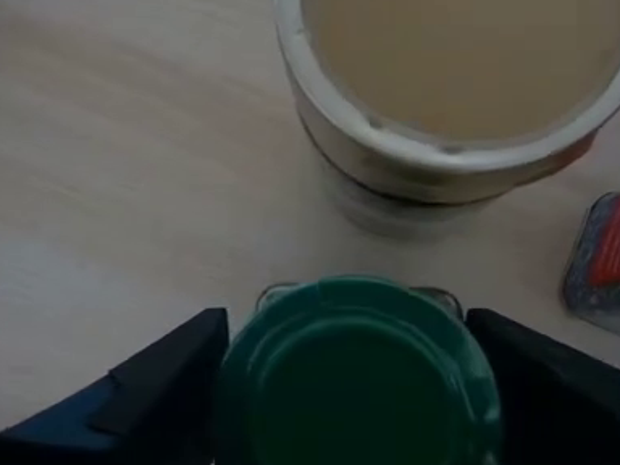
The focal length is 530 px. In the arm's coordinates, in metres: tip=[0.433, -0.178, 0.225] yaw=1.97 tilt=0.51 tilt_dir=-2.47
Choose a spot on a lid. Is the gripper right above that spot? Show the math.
Lid: at (359, 409)
Spot straight below the gripper: (346, 329)
Gap right in the picture ≈ 0.004 m
Gap up in the picture ≈ -0.010 m
Picture right, in the arm's axes = (cos(yaw), sin(yaw)) = (cos(1.97), sin(1.97)) = (-0.389, 0.921)
Picture up, in the arm's axes = (-sin(yaw), cos(yaw)) = (-0.921, -0.389)
Move = gap right * picture right + gap up * picture up = 0.004 * (-0.389, 0.921) + (-0.010) * (-0.921, -0.389) = (0.008, 0.008) m
Goal = tip + move = (0.433, -0.178) + (0.008, 0.008) = (0.441, -0.170) m
Length of the move = sqrt(0.008^2 + 0.008^2) = 0.011 m
Lined up (within 0.02 m)? 0.011 < 0.02, so yes
